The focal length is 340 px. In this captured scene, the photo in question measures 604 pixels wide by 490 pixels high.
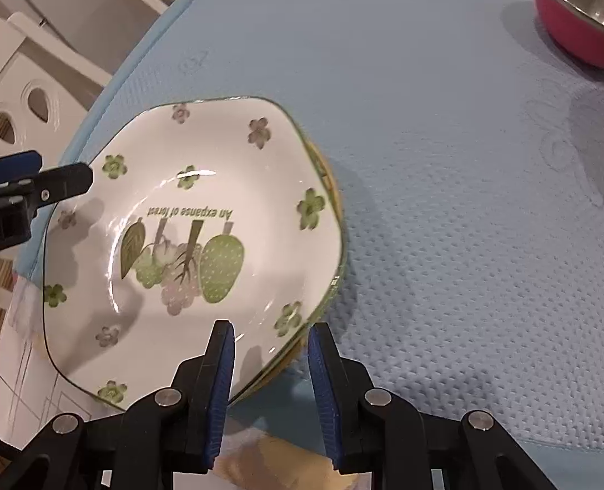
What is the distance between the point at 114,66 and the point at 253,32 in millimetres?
871

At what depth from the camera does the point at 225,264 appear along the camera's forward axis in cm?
17.9

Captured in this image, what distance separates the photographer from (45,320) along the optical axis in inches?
6.25

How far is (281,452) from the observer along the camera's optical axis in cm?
15.9

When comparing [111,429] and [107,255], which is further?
[107,255]

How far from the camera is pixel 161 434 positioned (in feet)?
0.198

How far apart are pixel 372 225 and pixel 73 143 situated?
12.09 inches

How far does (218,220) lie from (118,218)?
3.03 inches

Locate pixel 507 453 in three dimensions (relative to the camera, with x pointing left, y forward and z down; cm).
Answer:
(-4.5, 5.3, 4.4)

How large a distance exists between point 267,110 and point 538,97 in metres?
0.206

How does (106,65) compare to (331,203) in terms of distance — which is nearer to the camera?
(331,203)

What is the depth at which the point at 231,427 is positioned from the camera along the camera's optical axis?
0.552 ft

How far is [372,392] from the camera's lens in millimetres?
77

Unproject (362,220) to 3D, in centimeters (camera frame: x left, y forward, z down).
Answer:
(-3.5, 19.4, -1.4)

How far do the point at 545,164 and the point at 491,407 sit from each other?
0.504 feet

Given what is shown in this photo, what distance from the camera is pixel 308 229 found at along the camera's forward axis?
0.154 m

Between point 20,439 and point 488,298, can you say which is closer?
point 488,298

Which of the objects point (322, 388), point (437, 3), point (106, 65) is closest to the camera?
point (322, 388)

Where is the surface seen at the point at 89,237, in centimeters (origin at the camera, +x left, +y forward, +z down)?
(14.0, 19.5, -0.5)

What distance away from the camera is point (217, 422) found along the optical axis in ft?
0.245

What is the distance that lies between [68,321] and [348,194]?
0.186 metres

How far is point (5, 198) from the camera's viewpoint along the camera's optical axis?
0.101 m

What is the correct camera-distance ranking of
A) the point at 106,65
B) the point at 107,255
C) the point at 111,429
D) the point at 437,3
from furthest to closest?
the point at 106,65
the point at 437,3
the point at 107,255
the point at 111,429
